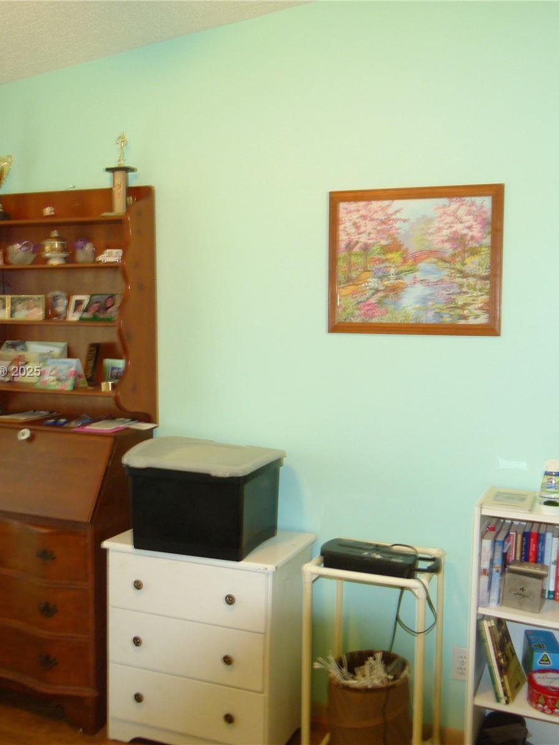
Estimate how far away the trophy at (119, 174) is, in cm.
259.6
